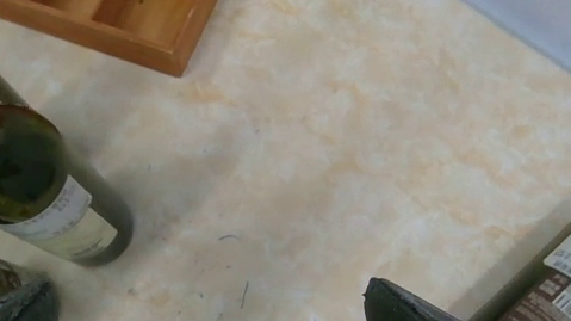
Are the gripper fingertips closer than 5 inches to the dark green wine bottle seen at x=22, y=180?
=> Nope.
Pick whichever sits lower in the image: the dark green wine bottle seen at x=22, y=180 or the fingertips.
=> The fingertips.
